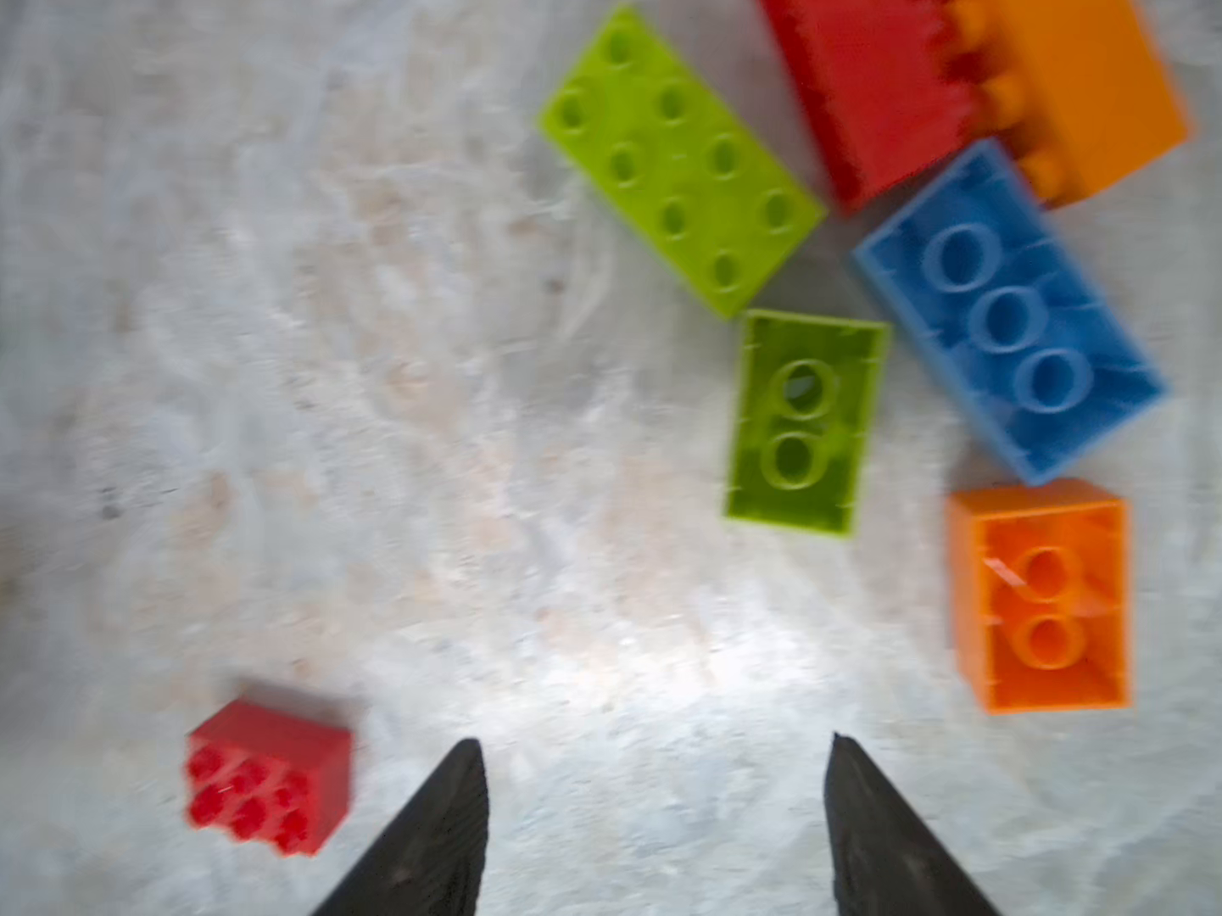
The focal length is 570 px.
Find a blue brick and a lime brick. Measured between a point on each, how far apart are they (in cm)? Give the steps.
Blue brick: pixel (1020, 337), depth ~ 12.4 cm
Lime brick: pixel (635, 119), depth ~ 12.9 cm
Offset across the image ~ 9.7 cm
Depth offset = 12.9 - 12.4 = 0.5 cm
Total distance = sqrt(offset across the image**2 + depth offset**2) = sqrt(9.7**2 + 0.5**2) = 9.7 cm
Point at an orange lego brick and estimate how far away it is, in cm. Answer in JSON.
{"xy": [1037, 550], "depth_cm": 13.4}
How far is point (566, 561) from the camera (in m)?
0.18
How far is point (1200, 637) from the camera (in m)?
0.15
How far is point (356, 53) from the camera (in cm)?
16.2
